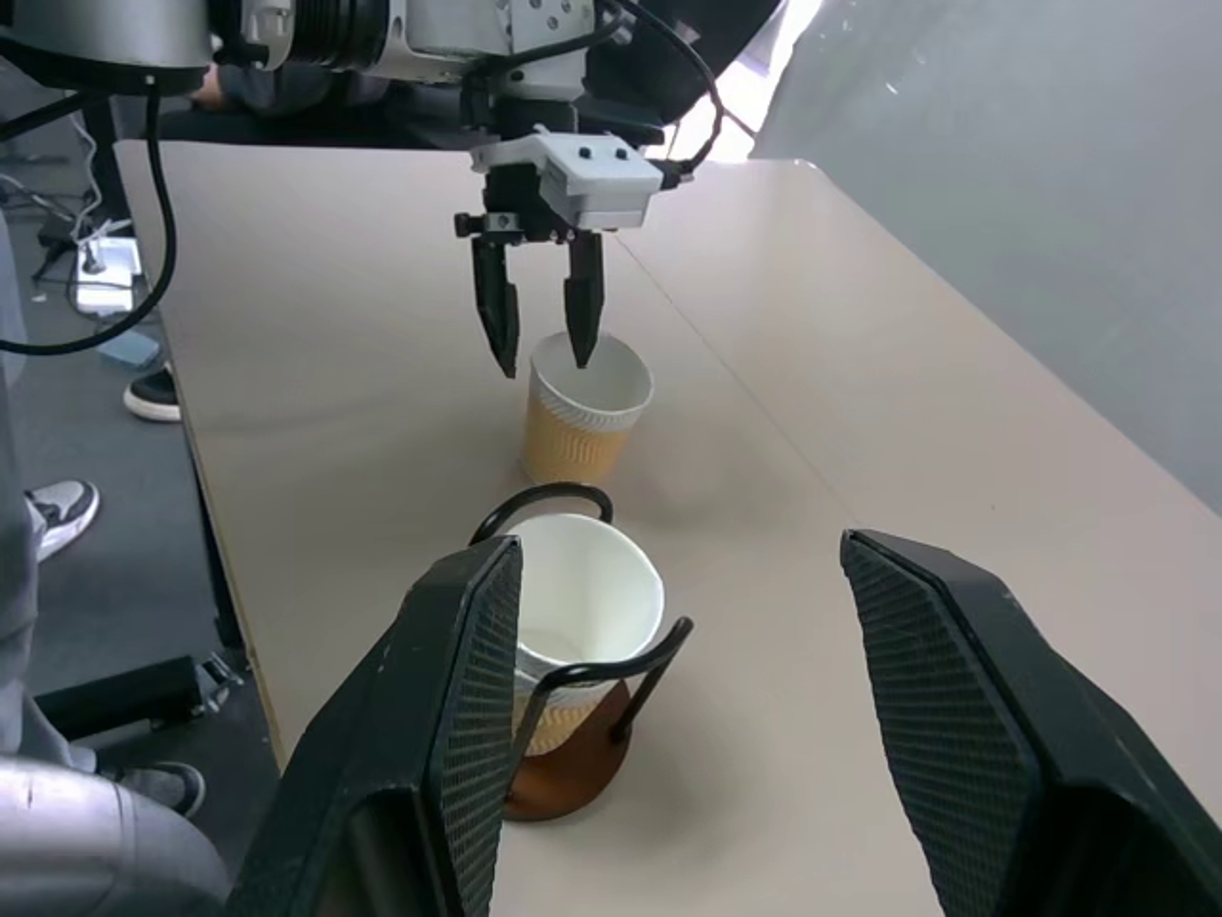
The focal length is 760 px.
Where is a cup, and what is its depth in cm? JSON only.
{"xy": [583, 411], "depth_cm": 41.8}
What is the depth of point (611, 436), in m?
0.442
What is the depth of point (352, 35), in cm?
32.6
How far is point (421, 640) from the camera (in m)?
0.074
